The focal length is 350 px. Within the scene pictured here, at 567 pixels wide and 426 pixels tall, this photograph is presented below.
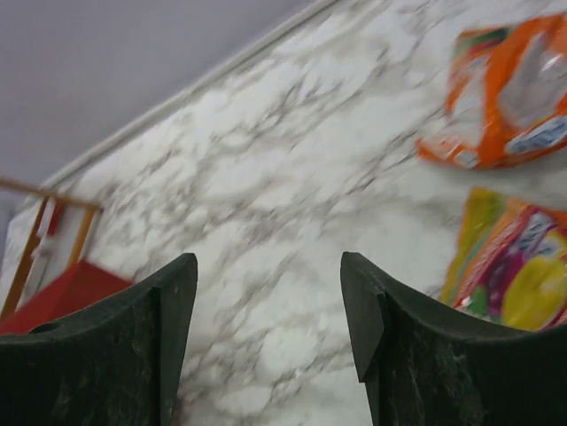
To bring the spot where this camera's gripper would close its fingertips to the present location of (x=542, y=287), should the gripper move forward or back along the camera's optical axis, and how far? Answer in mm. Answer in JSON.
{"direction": "forward", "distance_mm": 62}

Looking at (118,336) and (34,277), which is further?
(34,277)

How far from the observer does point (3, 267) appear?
30.63 inches

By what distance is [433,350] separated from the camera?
0.061 meters

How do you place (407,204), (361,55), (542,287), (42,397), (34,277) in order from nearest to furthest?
(42,397) → (542,287) → (407,204) → (361,55) → (34,277)

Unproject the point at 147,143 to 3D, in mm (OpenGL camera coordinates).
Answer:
(-226, 117, -570)

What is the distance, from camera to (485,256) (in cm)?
23.9

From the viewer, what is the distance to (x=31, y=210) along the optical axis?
2.532ft

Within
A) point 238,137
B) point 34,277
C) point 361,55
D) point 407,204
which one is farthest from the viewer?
point 34,277

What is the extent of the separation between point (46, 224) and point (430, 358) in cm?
75.0

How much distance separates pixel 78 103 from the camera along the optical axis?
1.826 ft

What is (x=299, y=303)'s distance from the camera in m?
0.349

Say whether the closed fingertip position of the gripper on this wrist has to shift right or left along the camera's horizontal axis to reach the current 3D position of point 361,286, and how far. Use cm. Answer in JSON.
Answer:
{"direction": "right", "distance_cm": 3.1}

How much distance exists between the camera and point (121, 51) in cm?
47.8

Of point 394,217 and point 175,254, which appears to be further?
point 175,254

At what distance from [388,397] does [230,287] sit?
33.0 cm

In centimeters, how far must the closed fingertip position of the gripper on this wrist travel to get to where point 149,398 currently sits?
7.1

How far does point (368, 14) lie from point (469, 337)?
0.422 meters

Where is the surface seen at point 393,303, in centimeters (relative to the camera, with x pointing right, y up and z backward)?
(2.8, -2.2, -8.9)

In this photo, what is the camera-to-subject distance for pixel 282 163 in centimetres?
40.4

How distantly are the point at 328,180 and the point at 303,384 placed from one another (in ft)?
0.660

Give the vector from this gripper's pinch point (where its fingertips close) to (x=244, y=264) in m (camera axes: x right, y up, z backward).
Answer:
(-0.039, -0.039, -0.250)

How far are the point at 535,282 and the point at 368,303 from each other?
0.172m

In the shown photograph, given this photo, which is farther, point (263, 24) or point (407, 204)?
point (263, 24)

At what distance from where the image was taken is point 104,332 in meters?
0.070

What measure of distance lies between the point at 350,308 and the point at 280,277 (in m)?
0.243

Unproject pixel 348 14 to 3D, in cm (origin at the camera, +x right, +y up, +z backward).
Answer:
(7.4, 23.3, -40.4)
